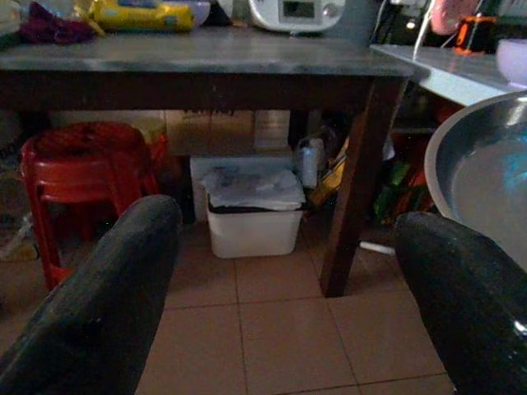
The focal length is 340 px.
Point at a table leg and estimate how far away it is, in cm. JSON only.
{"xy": [372, 123], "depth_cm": 71.8}
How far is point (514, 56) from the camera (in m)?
0.51
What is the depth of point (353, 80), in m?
0.65
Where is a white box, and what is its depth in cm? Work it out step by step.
Pixel: (242, 228)
Edges: (210, 233), (297, 235)
Apparent span = sqrt((297 - 210)^2 + (235 - 233)^2) = 87 px
Actual span ≈ 29.0 cm
Depth = focal length * actual span / apparent span = 340 * 29.0 / 87 = 113.3 cm
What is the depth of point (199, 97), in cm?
62.9
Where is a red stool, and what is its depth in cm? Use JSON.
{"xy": [79, 162], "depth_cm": 80.2}
